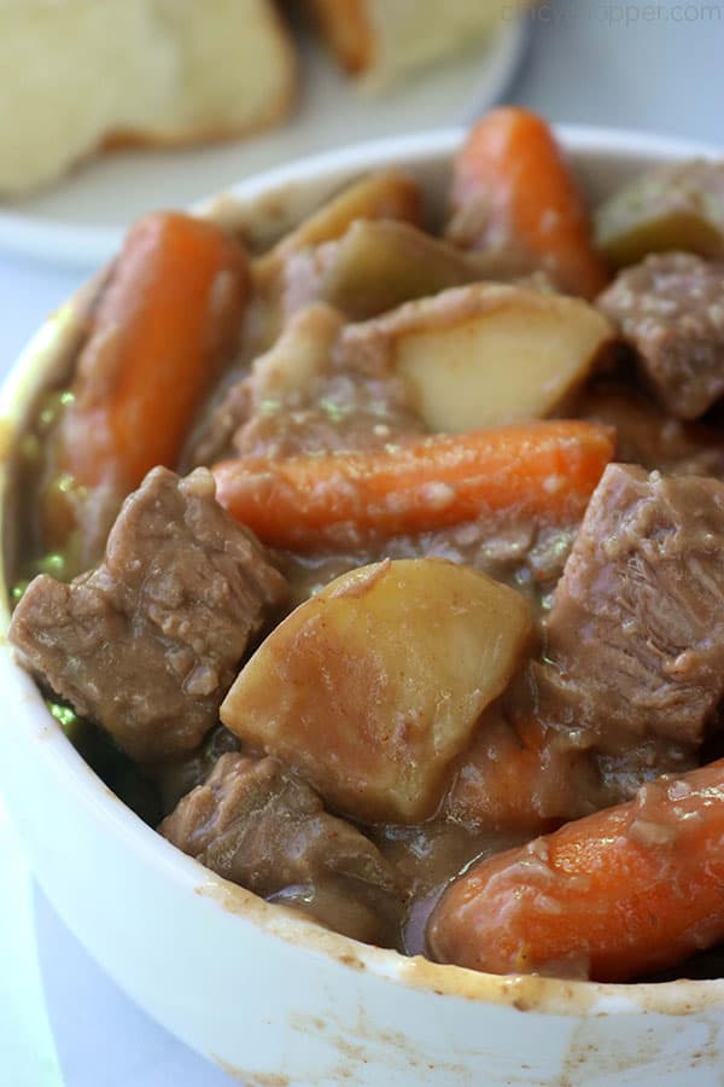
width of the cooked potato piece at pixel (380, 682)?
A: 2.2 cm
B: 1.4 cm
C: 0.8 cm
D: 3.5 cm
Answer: D
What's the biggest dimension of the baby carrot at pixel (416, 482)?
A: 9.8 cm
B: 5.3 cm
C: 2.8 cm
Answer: B
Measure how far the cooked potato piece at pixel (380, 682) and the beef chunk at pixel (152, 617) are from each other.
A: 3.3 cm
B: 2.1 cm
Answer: A
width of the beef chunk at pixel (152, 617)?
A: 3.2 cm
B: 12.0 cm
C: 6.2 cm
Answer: A
